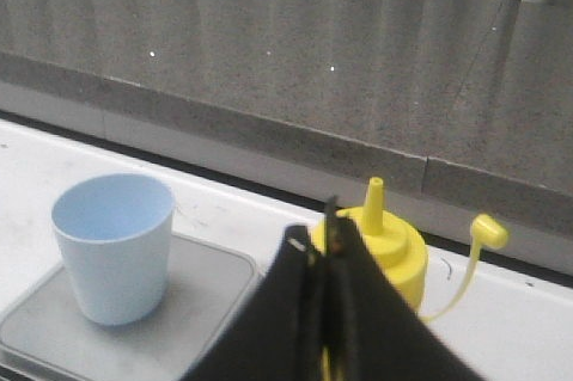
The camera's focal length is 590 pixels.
what depth is the scale at
[A] 801 mm [B] 1709 mm [C] 375 mm
[C] 375 mm
how long is the thing, the cup
[A] 469 mm [B] 215 mm [C] 99 mm
[C] 99 mm
Can you tell how far the cup is from the camera?
[A] 1209 mm [B] 406 mm [C] 700 mm [D] 2088 mm
[B] 406 mm
